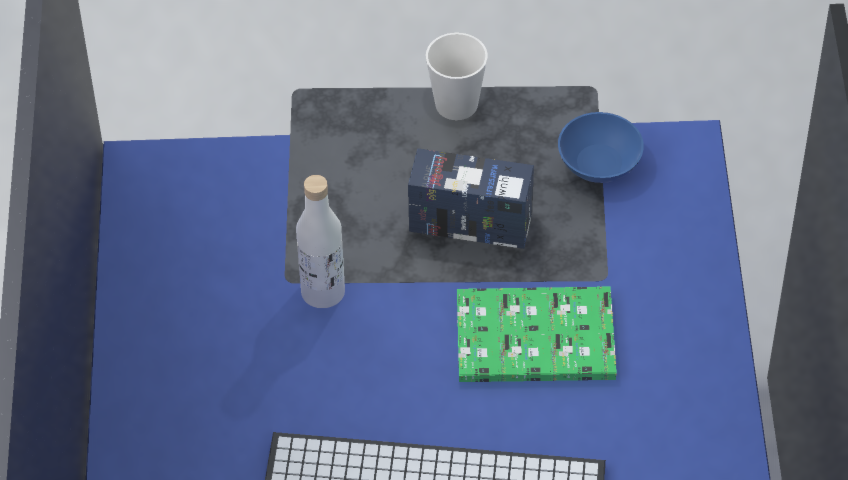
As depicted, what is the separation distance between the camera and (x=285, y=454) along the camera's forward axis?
3.308 m

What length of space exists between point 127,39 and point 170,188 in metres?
1.138

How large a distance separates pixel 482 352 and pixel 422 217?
8.98 inches

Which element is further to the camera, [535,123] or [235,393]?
[535,123]

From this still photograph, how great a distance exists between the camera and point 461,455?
330.4 cm

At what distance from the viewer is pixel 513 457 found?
3302 millimetres

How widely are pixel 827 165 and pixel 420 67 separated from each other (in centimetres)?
123.3

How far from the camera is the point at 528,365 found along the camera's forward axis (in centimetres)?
339.1

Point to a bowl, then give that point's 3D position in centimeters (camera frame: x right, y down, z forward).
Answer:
(600, 146), at (25.1, -13.3, 363.6)

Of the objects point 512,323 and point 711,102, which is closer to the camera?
point 512,323

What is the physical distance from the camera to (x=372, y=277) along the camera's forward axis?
3503mm

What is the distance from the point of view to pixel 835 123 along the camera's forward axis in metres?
3.488

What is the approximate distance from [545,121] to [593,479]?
618mm

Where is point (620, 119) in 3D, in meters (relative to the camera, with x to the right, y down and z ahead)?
(0.278, -0.170, 3.620)

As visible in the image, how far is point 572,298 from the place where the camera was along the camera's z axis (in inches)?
136.14

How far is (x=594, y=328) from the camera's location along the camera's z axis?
3.427m

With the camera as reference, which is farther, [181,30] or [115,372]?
[181,30]

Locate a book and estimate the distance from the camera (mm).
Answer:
[535,334], 3422 mm

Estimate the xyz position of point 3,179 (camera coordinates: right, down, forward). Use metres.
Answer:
(-0.737, -0.106, 4.487)
